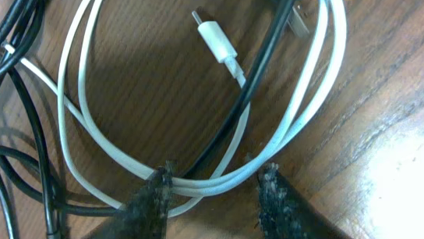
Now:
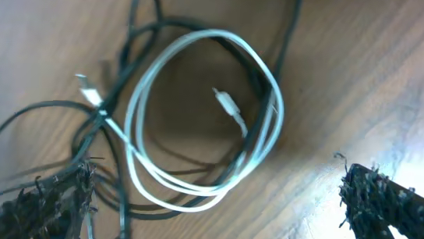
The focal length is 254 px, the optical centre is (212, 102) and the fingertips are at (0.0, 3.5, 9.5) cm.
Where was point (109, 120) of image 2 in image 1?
[26, 60]
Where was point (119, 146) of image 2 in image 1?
[45, 101]
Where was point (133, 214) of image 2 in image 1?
[67, 207]
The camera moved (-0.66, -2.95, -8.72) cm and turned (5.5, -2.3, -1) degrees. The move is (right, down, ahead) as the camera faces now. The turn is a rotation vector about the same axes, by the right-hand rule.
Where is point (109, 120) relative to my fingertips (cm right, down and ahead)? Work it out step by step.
Same point in image 1: (26, 60)
Lens distortion: small
Without the rotation = (26, 60) rotated by (-5.5, 2.3, 1) degrees = (44, 83)
Shift in x = 44 − 109 = -65 px
Pixels from centre = 44 − 212 = -168 px
Depth = (focal length × move right − pixels from centre × move ahead) / shift = (254 × (-0.66) − (-168) × (-8.72)) / (-65) = (-167.64 − 1464.96) / (-65) = -1632.6 / (-65) = 25.1 cm
Right of the camera = (x − centre x) × depth / focal length = (109 − 212) × 25.1 / 254 = -10.2 cm
Down from the camera = (y − centre y) × depth / focal length = (120 − 102) × 25.1 / 254 = 1.8 cm
From the fingertips = (right, down, depth) − fingertips = (-10.2, 1.8, 25.1) − (0.0, 3.5, 9.5) = (-10.2, -1.7, 15.6) cm
Is that point where the fingertips would close? no
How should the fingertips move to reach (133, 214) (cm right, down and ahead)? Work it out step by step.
Same point in image 1: (67, 207)
Lens distortion: small
Without the rotation = (67, 207) rotated by (-5.5, 2.3, 1) degrees = (72, 231)
Shift in x = 72 − 133 = -61 px
Pixels from centre = 72 − 212 = -140 px
Depth = (focal length × move right − pixels from centre × move ahead) / shift = (254 × (-0.66) − (-140) × (-8.72)) / (-61) = (-167.64 − 1220.8) / (-61) = -1388.44 / (-61) = 22.8 cm
Right of the camera = (x − centre x) × depth / focal length = (133 − 212) × 22.8 / 254 = -7.1 cm
Down from the camera = (y − centre y) × depth / focal length = (214 − 102) × 22.8 / 254 = 10.1 cm
From the fingertips = (right, down, depth) − fingertips = (-7.1, 10.1, 22.8) − (0.0, 3.5, 9.5) = (-7.1, 6.6, 13.3) cm
Is that point where the fingertips would close? no
